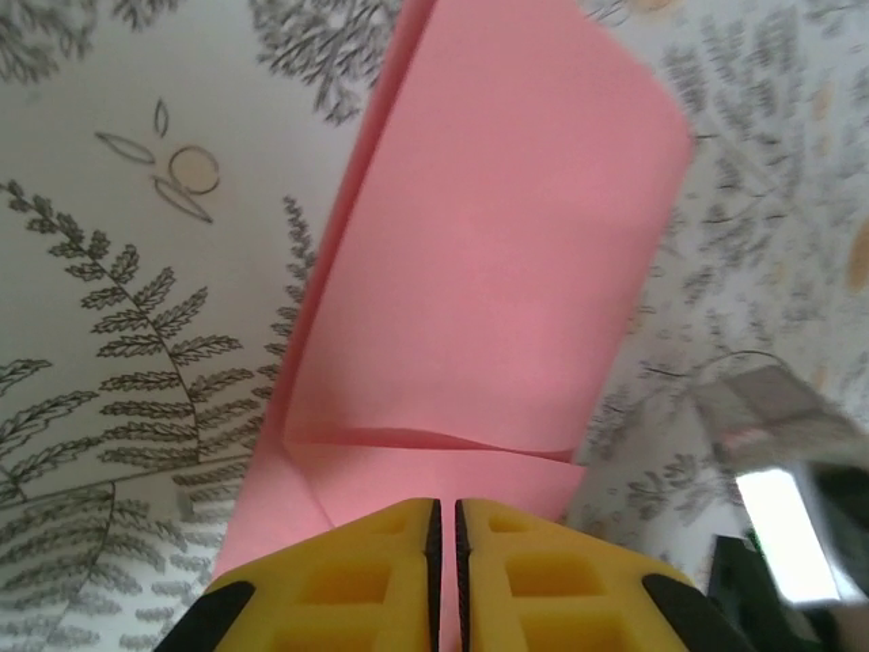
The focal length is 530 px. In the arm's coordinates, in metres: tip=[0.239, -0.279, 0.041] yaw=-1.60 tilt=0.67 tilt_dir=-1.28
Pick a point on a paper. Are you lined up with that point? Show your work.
Paper: pixel (503, 216)
Spot straight below the gripper: (369, 458)
Offset right in the image ≈ 0.037 m
Offset up in the image ≈ 0.050 m
Image right, in the arm's axes = (cos(yaw), sin(yaw)) = (cos(-1.60), sin(-1.60)) = (-0.029, -1.000)
Image up, in the arm's axes = (-sin(yaw), cos(yaw)) = (1.000, -0.029)
Move = offset right * image right + offset up * image up = 0.037 * (-0.029, -1.000) + 0.050 * (1.000, -0.029) = (0.049, -0.038) m
New position = tip + move = (0.239, -0.279) + (0.049, -0.038) = (0.288, -0.317) m
Distance to move = sqrt(0.049^2 + (-0.038)^2) = 0.062 m
Lined up (within 0.02 m)? 0.062 >= 0.02, so no
